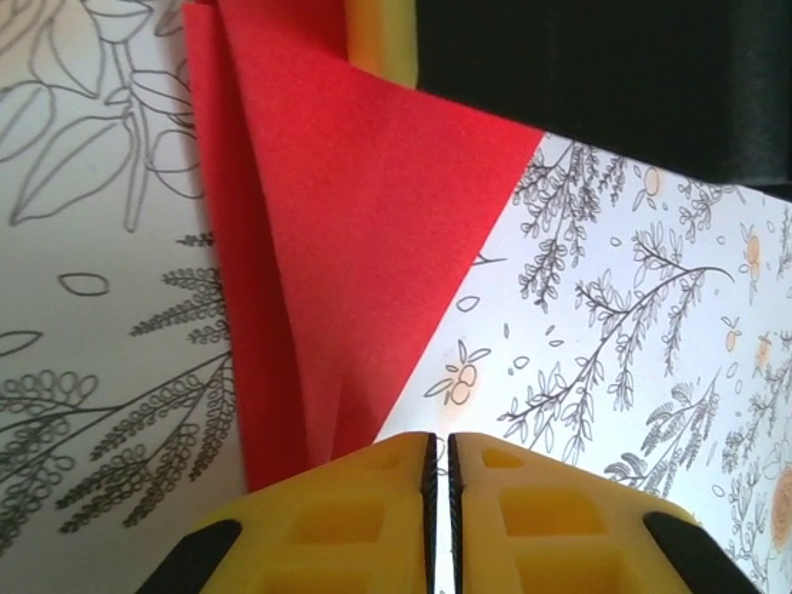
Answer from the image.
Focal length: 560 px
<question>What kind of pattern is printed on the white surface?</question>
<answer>Line-drawn leaves, branches and small fruits</answer>
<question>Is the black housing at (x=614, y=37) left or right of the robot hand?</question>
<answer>Right.</answer>
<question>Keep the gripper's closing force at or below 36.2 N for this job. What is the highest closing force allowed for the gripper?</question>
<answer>The highest closing force allowed is 36.2 N.</answer>
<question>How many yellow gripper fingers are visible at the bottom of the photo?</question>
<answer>Two</answer>
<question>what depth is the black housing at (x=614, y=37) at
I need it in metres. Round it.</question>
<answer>0.05 m.</answer>
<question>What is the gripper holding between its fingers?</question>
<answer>Nothing</answer>
